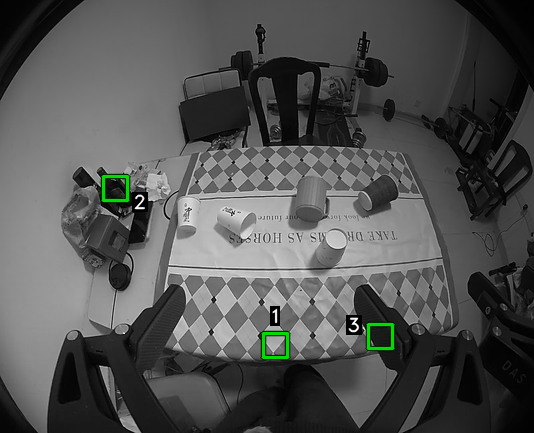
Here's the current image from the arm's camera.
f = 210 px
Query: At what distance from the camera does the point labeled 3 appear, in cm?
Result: About 8 cm.
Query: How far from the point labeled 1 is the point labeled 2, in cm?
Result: About 68 cm.
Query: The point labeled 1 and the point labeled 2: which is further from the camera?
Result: The point labeled 2 is the more distant one.
